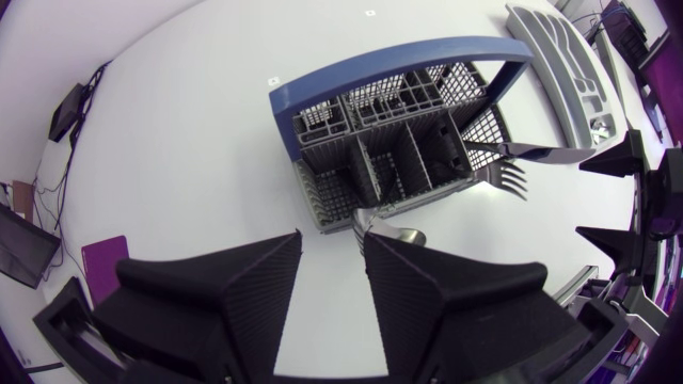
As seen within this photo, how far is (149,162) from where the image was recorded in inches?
14.35

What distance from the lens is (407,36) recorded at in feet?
1.223

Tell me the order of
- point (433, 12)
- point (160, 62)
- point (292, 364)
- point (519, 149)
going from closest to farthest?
point (519, 149), point (292, 364), point (433, 12), point (160, 62)

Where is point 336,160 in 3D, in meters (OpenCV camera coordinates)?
(0.006, -0.016, 0.281)

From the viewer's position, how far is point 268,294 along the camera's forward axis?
2.63 inches

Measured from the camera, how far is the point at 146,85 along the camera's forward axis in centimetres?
41.0

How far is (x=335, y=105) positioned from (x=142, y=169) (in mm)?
397

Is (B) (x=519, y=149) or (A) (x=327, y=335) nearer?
(B) (x=519, y=149)

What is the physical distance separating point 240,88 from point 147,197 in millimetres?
265

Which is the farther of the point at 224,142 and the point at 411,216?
the point at 224,142

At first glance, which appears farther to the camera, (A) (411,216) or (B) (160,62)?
(B) (160,62)

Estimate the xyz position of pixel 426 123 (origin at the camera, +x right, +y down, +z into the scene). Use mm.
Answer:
(104, -56, 247)

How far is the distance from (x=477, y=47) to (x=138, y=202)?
0.534 metres

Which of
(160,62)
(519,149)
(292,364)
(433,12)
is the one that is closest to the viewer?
(519,149)

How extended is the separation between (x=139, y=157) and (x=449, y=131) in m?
0.528

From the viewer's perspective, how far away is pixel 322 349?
0.280 meters

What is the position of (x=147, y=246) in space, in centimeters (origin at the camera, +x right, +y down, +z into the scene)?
(-33.3, 13.2, 33.1)

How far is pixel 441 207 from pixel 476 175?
0.109 m

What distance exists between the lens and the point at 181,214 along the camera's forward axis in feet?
1.108

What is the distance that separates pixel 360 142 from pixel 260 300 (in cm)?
19.1

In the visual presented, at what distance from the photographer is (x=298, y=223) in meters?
0.321

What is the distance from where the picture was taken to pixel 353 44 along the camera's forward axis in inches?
14.80

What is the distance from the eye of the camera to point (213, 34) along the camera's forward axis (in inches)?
16.40
